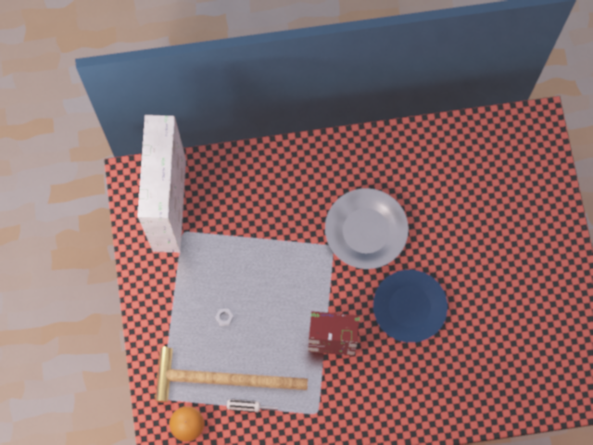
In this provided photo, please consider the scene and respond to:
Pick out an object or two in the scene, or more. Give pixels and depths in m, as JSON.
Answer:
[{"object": "plate", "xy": [410, 306], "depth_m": 2.725}, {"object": "hammer", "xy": [216, 377], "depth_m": 2.663}]

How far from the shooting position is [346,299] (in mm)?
2733

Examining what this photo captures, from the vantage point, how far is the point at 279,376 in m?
2.669

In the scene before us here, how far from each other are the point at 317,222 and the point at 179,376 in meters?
0.440

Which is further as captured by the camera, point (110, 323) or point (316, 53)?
point (110, 323)

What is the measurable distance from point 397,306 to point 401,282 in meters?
0.051

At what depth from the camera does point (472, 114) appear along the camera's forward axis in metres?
2.842

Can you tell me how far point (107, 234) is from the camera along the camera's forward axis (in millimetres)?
3411

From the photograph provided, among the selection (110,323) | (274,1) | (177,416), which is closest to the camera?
(177,416)

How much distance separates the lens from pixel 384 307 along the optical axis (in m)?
2.719

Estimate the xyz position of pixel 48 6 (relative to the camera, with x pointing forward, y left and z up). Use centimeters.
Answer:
(358.2, 68.1, 59.2)

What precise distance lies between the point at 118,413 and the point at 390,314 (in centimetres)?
90.7

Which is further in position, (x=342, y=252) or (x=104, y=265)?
(x=104, y=265)

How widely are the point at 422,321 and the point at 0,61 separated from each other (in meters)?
1.491

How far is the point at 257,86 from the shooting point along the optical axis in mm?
2857

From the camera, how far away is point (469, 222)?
2.778m

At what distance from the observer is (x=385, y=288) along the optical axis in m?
2.728

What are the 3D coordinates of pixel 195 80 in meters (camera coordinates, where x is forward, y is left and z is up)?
(2.770, 0.214, 0.302)
